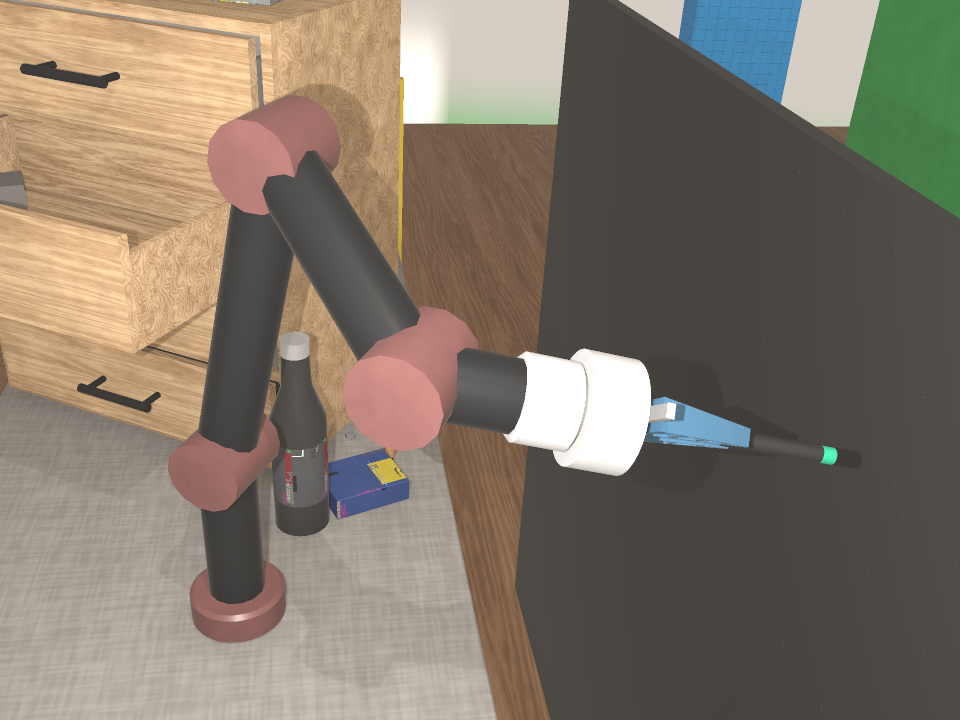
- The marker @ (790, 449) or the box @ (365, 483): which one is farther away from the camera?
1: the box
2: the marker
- 1: the box
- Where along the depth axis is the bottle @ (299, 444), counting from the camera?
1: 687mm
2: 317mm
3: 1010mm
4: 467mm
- 3: 1010mm
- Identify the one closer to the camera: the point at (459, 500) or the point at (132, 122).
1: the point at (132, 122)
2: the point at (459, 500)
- 1: the point at (132, 122)
